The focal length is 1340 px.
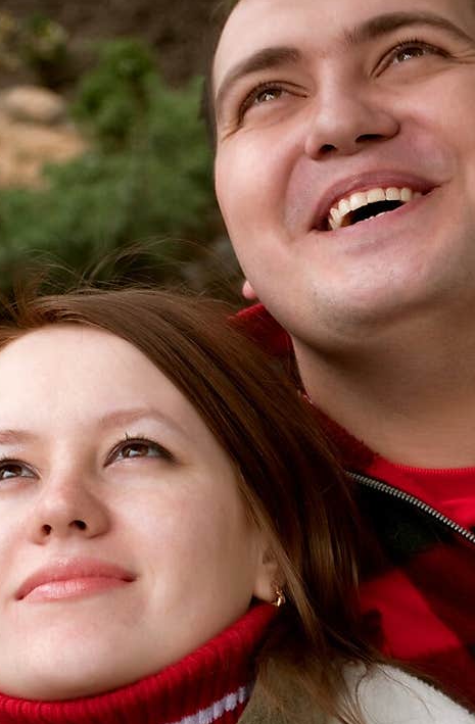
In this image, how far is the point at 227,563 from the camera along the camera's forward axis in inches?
67.9

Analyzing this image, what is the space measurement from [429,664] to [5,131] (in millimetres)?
5145

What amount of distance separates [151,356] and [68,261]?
3.13 metres

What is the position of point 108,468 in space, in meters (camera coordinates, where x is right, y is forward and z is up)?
(-0.17, 1.74, -0.14)

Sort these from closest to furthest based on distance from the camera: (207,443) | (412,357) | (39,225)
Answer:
(207,443) < (412,357) < (39,225)

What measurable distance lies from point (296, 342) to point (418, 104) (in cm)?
45

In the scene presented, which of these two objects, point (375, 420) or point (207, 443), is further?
point (375, 420)

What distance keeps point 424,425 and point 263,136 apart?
0.57 m

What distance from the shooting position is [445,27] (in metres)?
2.37

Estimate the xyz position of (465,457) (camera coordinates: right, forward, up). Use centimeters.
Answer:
(38, 225, -16)

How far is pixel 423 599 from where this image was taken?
204cm

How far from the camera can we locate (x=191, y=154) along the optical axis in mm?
5407

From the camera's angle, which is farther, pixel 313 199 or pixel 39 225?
pixel 39 225

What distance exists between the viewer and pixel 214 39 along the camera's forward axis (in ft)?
9.02

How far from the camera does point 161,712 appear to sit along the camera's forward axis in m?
1.60

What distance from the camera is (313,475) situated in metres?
2.01

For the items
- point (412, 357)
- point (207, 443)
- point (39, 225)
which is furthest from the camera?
point (39, 225)

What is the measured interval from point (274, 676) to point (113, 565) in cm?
25

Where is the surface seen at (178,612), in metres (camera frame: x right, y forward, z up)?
(-0.07, 1.64, -0.31)

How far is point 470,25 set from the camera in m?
2.44

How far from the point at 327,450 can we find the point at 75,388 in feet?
1.48

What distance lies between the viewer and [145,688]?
157cm

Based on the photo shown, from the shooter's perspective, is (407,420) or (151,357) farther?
(407,420)
